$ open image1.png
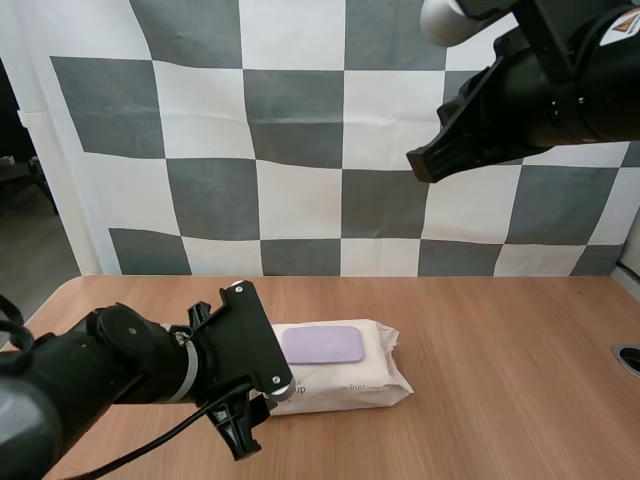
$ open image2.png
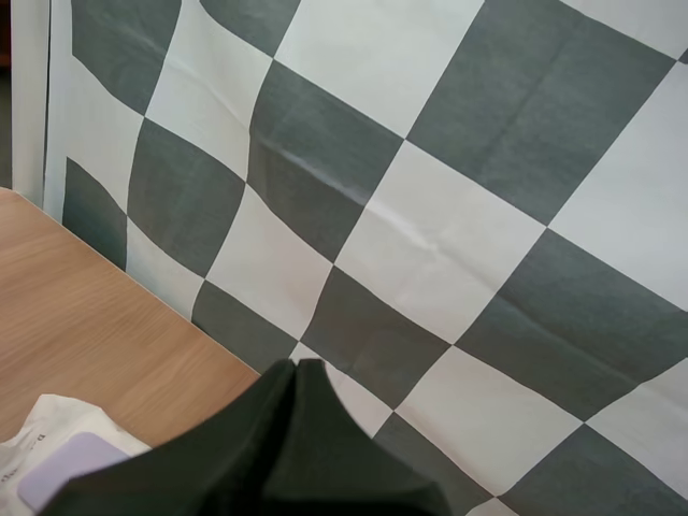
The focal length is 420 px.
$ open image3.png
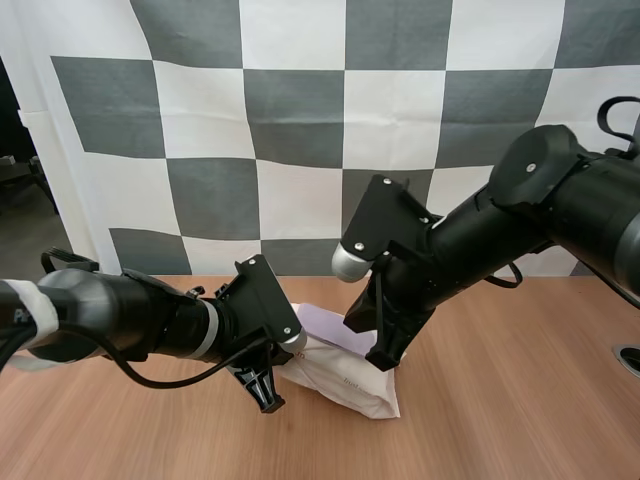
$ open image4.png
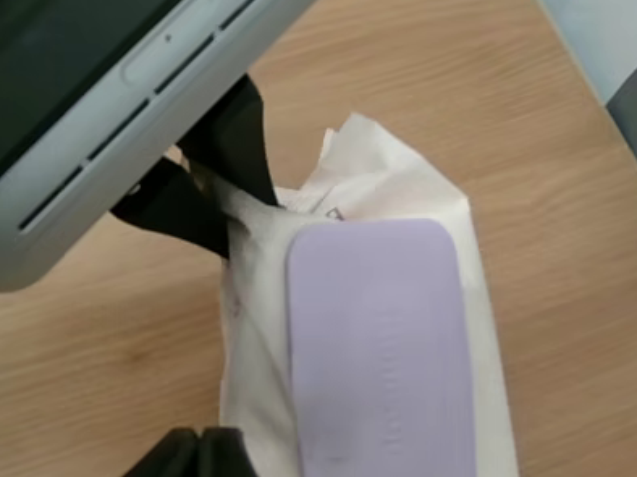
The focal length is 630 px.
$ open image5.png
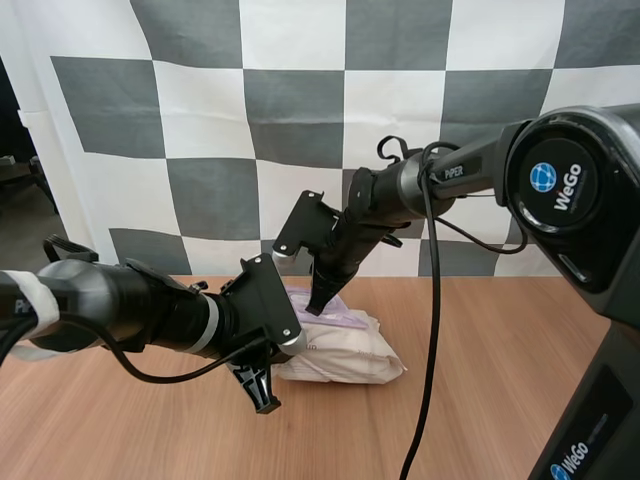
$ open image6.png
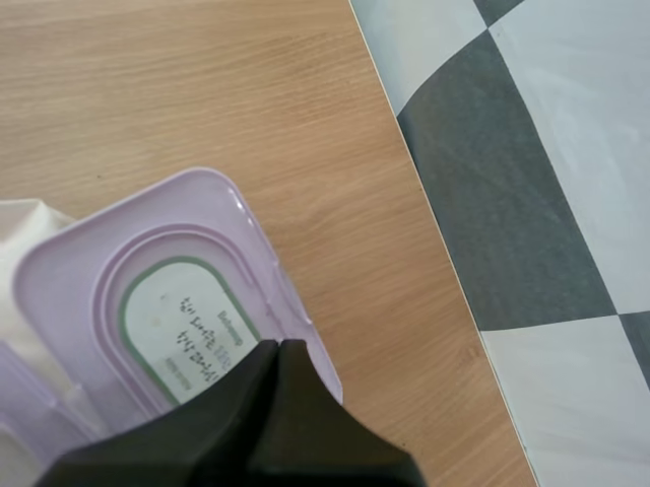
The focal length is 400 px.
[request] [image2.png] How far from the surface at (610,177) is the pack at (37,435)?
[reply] 0.544 meters
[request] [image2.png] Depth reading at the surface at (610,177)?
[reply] 0.348 meters
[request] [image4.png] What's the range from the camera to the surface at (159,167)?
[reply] 0.180 meters
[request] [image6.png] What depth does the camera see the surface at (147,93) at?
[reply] 0.204 meters
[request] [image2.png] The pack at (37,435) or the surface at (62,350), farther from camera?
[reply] the surface at (62,350)
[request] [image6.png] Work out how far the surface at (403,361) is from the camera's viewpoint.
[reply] 0.228 meters
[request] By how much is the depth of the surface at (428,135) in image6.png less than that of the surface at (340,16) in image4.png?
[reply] 0.173 meters
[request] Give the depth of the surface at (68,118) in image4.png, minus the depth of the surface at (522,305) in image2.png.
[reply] -0.287 meters
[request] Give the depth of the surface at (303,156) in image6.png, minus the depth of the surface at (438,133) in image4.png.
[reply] -0.165 meters
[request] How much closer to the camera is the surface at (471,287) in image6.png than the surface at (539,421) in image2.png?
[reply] 0.198 meters
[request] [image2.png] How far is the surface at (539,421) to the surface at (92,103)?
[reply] 0.693 meters
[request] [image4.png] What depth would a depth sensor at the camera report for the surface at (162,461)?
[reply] 0.096 meters
